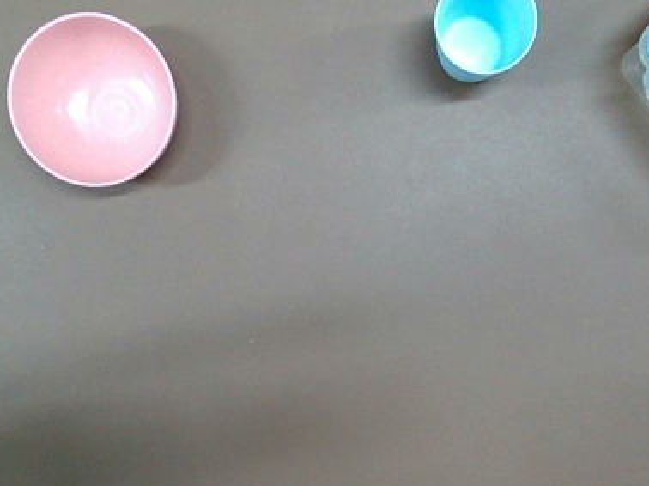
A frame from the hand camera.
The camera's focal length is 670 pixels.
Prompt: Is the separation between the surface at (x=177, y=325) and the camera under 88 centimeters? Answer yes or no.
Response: yes

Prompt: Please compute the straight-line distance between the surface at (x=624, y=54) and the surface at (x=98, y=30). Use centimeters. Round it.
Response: 44

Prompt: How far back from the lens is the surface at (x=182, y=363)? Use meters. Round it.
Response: 0.61

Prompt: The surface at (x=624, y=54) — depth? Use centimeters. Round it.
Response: 57

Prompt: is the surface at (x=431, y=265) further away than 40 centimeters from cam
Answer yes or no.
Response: yes

